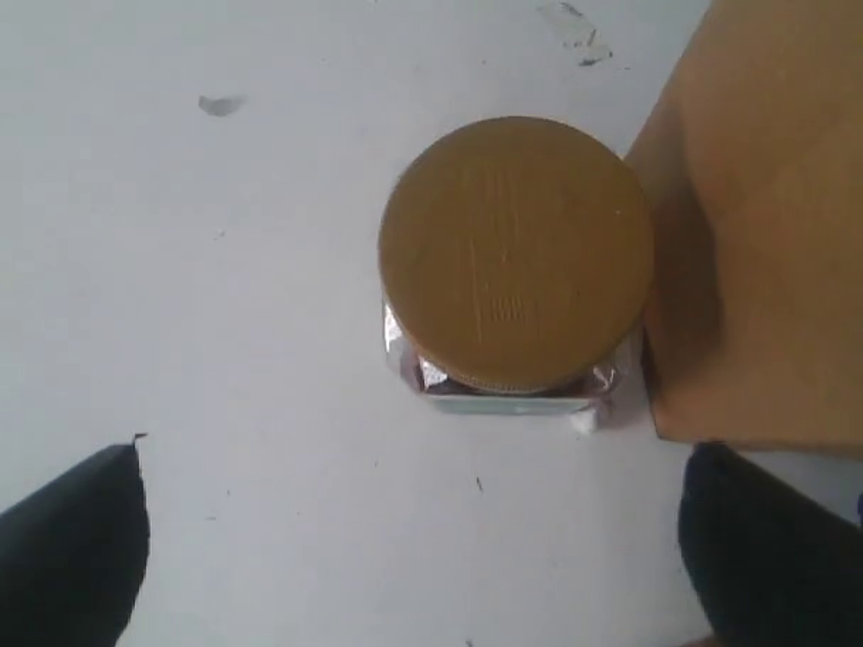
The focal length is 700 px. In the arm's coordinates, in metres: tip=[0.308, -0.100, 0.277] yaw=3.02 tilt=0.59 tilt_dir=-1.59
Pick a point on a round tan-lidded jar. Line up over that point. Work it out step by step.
Round tan-lidded jar: at (514, 244)
Going straight down, the gripper lands at: (443, 478)
Error right in the picture ~ 0.028 m
Error up in the picture ~ 0.080 m
Picture right, in the arm's axes = (cos(yaw), sin(yaw)) = (cos(3.02), sin(3.02)) = (-0.993, 0.121)
Picture up, in the arm's axes = (-sin(yaw), cos(yaw)) = (-0.121, -0.993)
Move = error right * picture right + error up * picture up = 0.028 * (-0.993, 0.121) + 0.080 * (-0.121, -0.993) = (-0.037, -0.076) m
Target = tip + move = (0.308, -0.100) + (-0.037, -0.076) = (0.271, -0.176) m
Distance to move = sqrt((-0.037)**2 + (-0.076)**2) = 0.085 m
Lined up before moving (within 0.02 m)? 0.085 >= 0.02, so no
